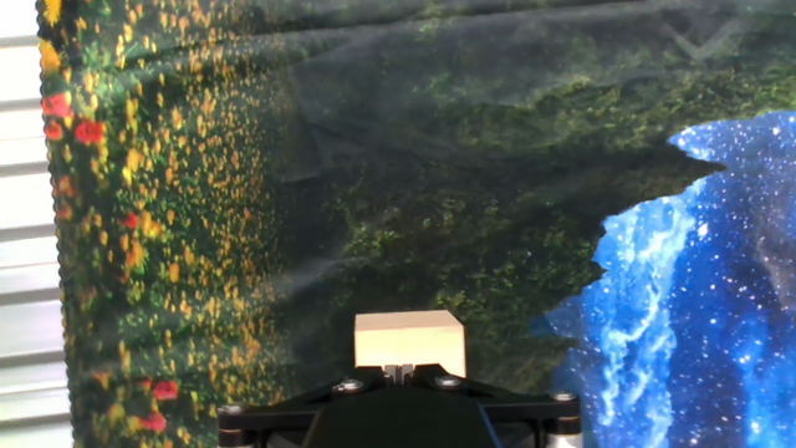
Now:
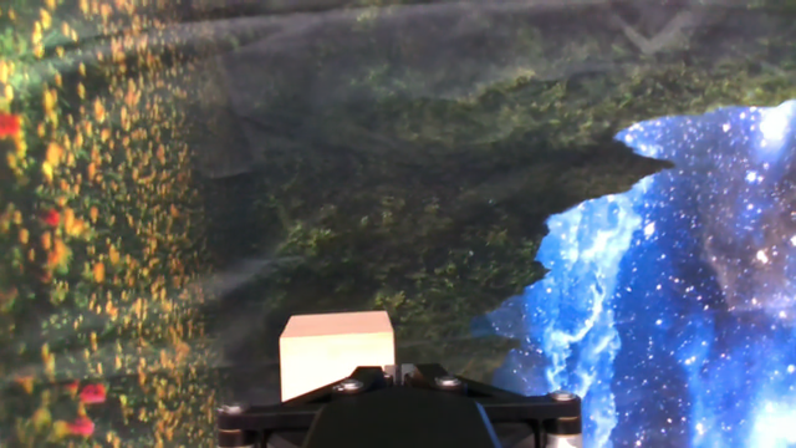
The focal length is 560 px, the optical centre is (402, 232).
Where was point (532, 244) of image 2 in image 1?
[590, 245]
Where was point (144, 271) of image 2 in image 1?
[218, 272]
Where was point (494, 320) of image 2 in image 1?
[552, 320]
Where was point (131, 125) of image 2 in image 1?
[207, 132]
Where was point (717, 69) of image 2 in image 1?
[765, 74]
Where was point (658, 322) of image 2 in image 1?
[712, 322]
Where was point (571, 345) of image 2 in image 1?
[628, 344]
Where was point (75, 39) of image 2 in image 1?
[154, 50]
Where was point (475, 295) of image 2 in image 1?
[534, 295]
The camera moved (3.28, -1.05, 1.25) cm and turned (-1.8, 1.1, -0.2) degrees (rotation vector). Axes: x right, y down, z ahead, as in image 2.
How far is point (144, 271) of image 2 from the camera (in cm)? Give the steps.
Match in image 1: (218, 272)
Lens distortion: small
Corrected for the turn = (218, 272) rotated by (1.8, -1.1, 0.2) degrees = (206, 254)
Shift in x = 206 - 144 = 62 px
Pixels from centre = 206 - 402 = -196 px
Depth = (focal length * move right - pixels from centre * move ahead) / shift = (560 * 3.28 - (-196) * 1.25) / 62 = (1836.8 - (-245)) / 62 = 2081.8 / 62 = 33.6 cm
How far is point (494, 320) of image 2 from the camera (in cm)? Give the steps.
Match in image 1: (552, 320)
Lens distortion: small
Corrected for the turn = (552, 320) rotated by (1.8, -1.1, 0.2) degrees = (540, 302)
Shift in x = 540 - 494 = 46 px
Pixels from centre = 540 - 402 = 138 px
Depth = (focal length * move right - pixels from centre * move ahead) / shift = (560 * 3.28 - 138 * 1.25) / 46 = (1836.8 - 172.5) / 46 = 1664.3 / 46 = 36.2 cm
